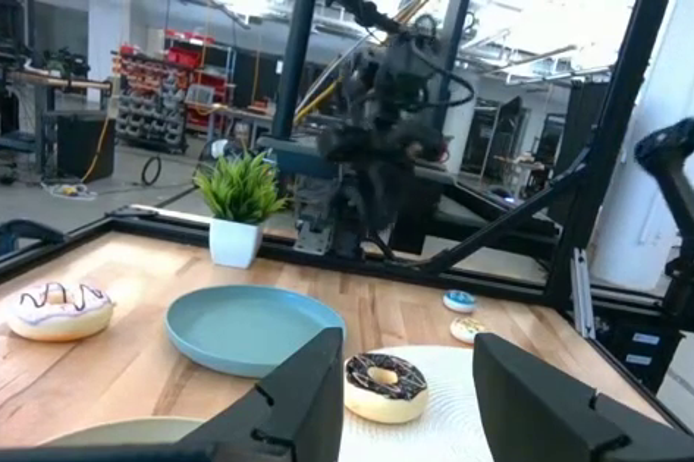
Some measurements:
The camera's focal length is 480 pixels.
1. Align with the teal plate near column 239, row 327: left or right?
Aligning the TCP with the teal plate near column 239, row 327 requires a shift to the left.
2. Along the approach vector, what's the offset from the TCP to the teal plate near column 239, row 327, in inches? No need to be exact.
The teal plate near column 239, row 327 lies ahead of the gripper tips, along the gripper axis, by 13 inches.
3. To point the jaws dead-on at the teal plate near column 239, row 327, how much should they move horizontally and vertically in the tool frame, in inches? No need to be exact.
The sideways and vertical offset from the gripper's axis to the teal plate near column 239, row 327 is 5 inches left and 6 inches down.
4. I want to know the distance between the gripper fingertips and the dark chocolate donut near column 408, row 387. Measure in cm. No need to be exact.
The distance separating the dark chocolate donut near column 408, row 387 from the fingertips is 30 centimeters.
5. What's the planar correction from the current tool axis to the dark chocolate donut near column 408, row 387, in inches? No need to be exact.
To line the gripper up with the dark chocolate donut near column 408, row 387 in its own frame, it should move 1 inch right and 7 inches down.
